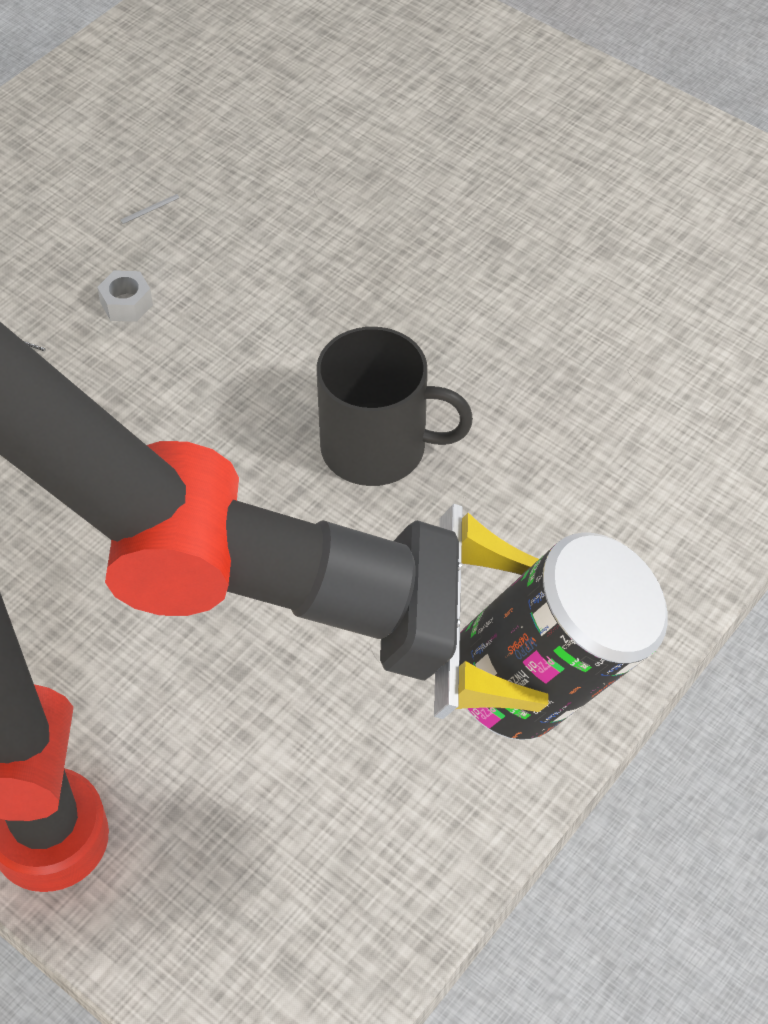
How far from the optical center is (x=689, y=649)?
1.198 m

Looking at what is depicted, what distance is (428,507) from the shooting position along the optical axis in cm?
127.1

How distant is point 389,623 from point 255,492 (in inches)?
18.41

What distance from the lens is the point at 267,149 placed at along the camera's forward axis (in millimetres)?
1505

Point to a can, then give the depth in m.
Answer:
(566, 630), 0.820 m

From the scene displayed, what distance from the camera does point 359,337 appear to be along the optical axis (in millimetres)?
1260

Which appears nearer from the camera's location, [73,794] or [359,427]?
[73,794]

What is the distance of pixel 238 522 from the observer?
0.800m

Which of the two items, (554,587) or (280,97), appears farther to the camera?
(280,97)

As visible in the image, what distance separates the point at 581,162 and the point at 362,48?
255 mm

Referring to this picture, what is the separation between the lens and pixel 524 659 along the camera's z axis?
33.44 inches

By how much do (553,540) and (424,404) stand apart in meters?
0.142

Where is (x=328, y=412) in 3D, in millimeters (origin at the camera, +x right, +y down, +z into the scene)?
(-41, -74, 1234)

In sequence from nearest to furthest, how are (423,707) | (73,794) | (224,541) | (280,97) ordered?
(224,541) < (73,794) < (423,707) < (280,97)

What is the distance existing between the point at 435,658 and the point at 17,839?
0.382 m

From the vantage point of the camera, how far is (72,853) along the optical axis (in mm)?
1067

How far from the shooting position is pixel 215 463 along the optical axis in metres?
0.806

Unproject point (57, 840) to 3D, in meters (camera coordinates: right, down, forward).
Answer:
(-0.211, 0.212, 1.067)
